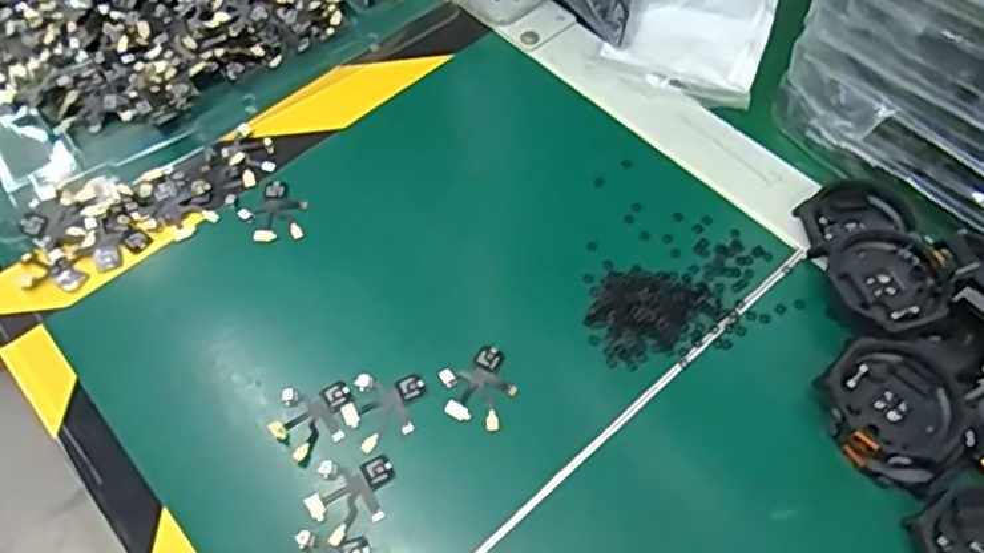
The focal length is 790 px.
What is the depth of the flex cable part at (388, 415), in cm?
33.3
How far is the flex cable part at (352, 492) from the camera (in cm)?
31.3
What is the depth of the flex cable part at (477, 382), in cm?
33.5
